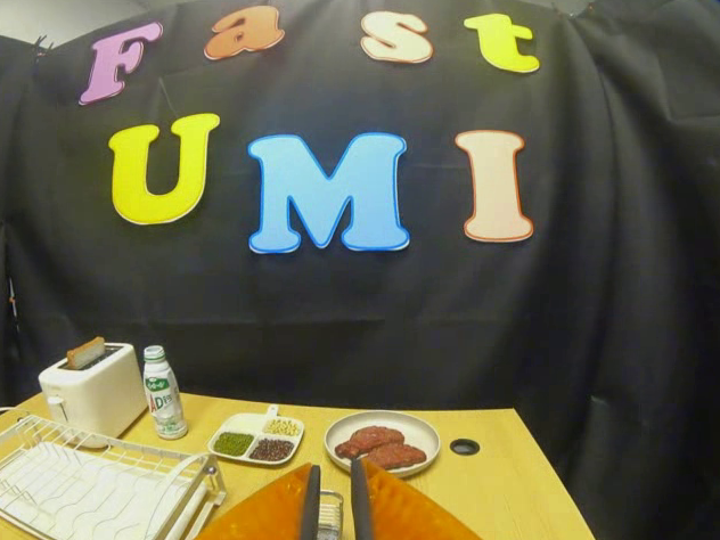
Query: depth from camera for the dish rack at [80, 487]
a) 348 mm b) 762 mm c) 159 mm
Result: a
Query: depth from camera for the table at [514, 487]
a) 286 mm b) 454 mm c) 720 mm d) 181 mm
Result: b
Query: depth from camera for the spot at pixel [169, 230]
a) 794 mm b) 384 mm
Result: a
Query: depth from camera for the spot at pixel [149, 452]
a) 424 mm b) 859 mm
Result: a
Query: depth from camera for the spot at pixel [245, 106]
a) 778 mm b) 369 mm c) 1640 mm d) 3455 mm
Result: a
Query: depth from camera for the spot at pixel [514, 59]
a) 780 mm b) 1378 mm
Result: a
